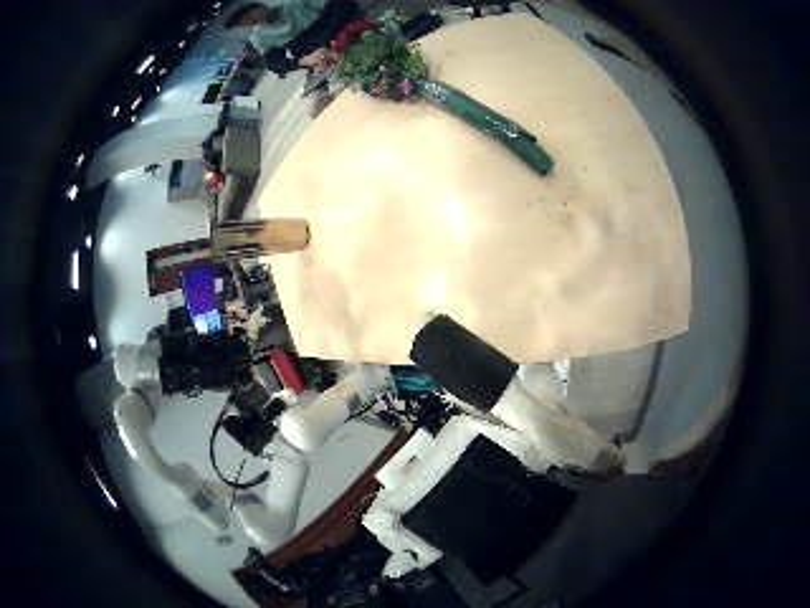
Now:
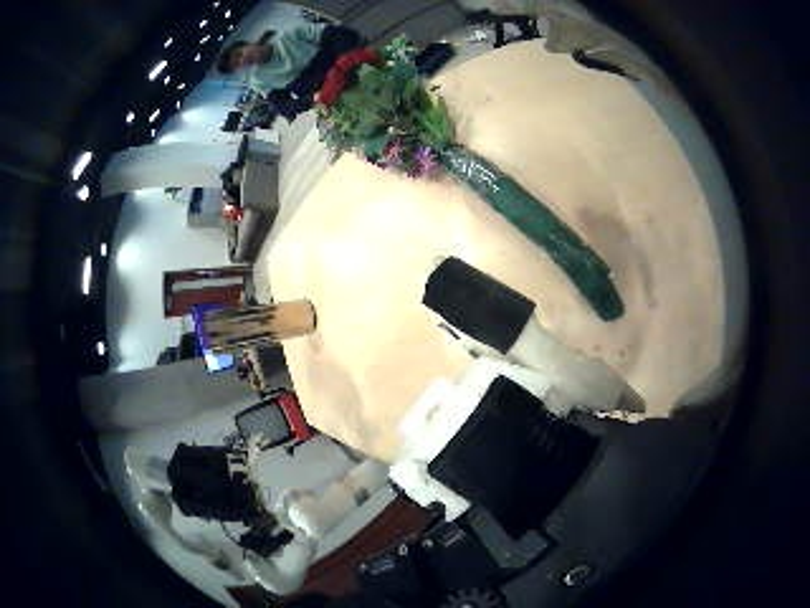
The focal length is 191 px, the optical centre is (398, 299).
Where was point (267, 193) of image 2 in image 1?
[247, 157]
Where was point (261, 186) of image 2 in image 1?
[242, 150]
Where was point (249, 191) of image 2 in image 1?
[230, 155]
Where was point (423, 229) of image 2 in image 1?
[404, 135]
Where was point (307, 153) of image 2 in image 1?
[292, 111]
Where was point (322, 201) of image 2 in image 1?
[318, 133]
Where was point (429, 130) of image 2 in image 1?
[407, 69]
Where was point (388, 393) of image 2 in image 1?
[376, 279]
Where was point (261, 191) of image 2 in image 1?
[242, 155]
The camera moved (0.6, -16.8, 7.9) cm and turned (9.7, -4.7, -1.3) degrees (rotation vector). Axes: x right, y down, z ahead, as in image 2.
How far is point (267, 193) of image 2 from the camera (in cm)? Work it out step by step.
Same point in image 1: (247, 157)
Lens distortion: too large to triangulate
Depth ≈ 227.2 cm
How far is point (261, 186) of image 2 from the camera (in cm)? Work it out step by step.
Same point in image 1: (242, 150)
Lens distortion: too large to triangulate
Depth ≈ 221.4 cm
